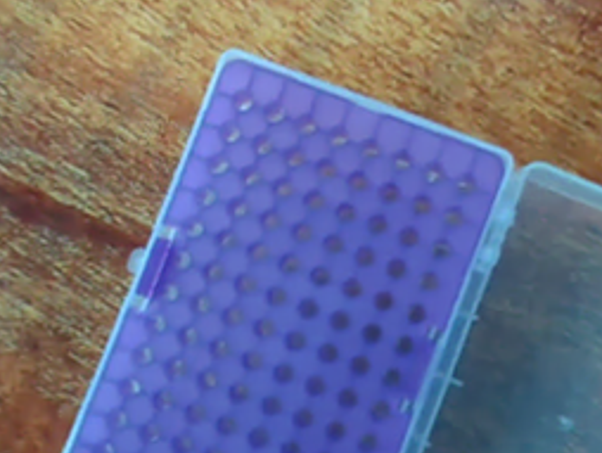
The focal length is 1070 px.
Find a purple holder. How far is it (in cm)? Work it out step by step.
Pixel: (242, 442)
Edges: (137, 264), (429, 378)
Apparent size = √((429 − 137)² + (378 − 264)²) = 313 px
Real size ≈ 8.1 cm
Depth = focal length × real size ÷ apparent size = 1070 × 8.1 ÷ 313 = 27.7 cm
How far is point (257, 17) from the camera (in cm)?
32.8
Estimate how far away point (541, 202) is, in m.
0.32
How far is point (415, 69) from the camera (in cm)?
32.5
